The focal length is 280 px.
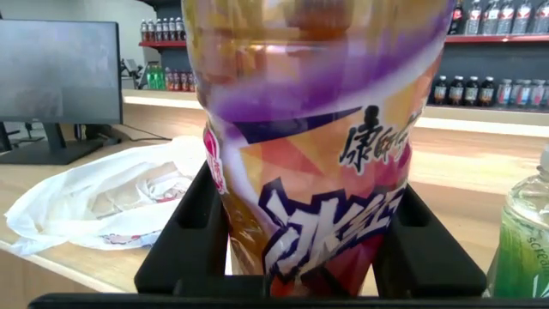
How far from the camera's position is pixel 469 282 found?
64 mm

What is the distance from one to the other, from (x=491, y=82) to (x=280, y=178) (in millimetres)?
2122

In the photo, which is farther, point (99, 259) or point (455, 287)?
point (99, 259)

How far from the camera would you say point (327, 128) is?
61 mm

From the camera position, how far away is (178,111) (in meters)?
0.86

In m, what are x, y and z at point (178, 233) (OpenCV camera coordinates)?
(-0.026, 0.022, 0.077)

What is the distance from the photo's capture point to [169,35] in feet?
7.25

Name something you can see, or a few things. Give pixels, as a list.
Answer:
- green bottle [523,249]

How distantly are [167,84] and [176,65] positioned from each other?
10.10 inches

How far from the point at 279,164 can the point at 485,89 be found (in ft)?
6.91

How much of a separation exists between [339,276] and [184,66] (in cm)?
263.9

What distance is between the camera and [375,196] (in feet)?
0.24

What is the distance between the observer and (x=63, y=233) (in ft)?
1.32

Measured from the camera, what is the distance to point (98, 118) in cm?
79.8

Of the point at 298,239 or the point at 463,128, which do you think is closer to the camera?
the point at 298,239

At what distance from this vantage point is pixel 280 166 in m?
0.07

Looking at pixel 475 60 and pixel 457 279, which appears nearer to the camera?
pixel 457 279

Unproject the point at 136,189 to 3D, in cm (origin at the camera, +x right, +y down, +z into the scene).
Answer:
(-29.8, 7.6, 61.3)
